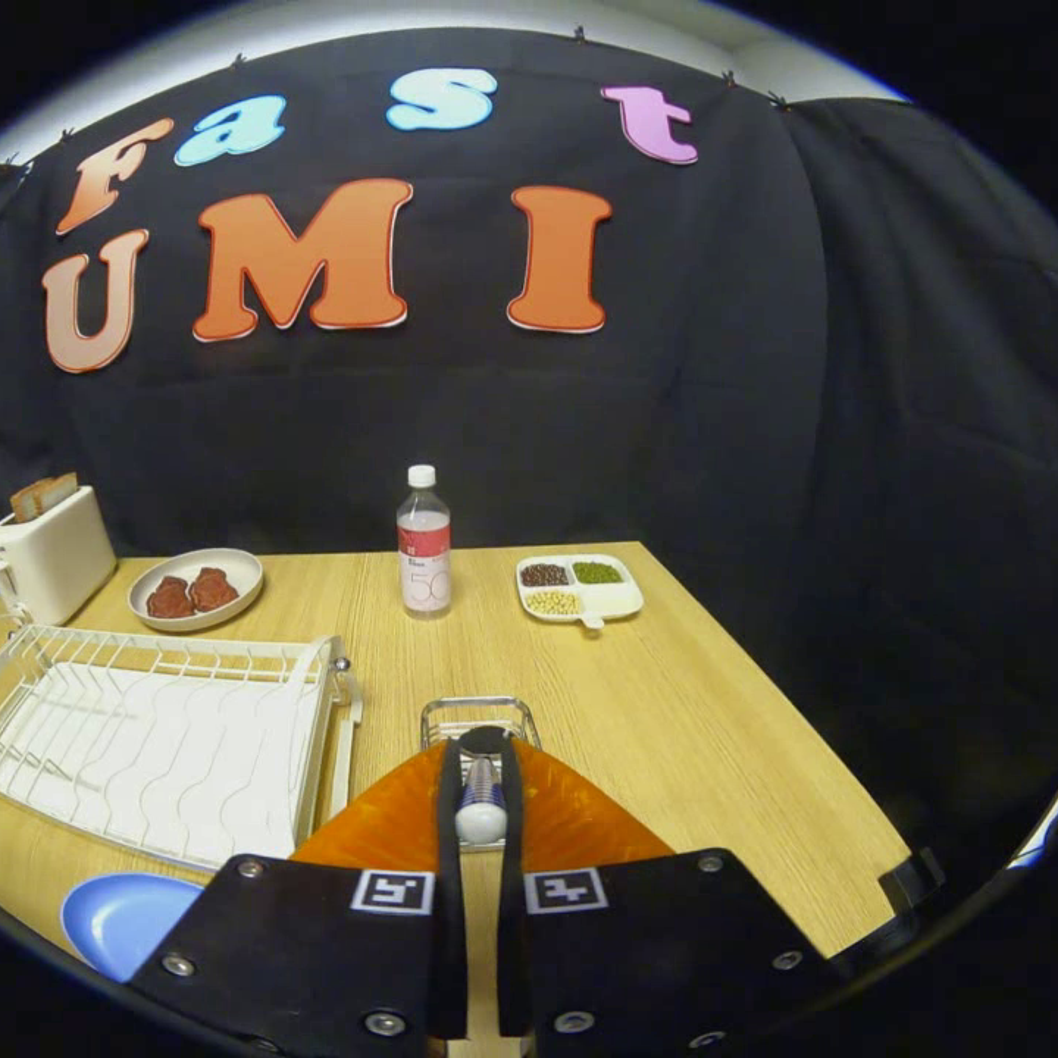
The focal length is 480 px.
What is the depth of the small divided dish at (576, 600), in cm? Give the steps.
Physical span ≈ 15.2 cm
Edges: (517, 591), (639, 591)
Span in the image = 639 - 517 = 122 px
Depth = focal length * physical span / span in the image = 480 * 15.2 / 122 = 59.8 cm
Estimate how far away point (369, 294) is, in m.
0.585
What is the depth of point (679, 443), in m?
0.719
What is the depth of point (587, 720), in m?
0.388
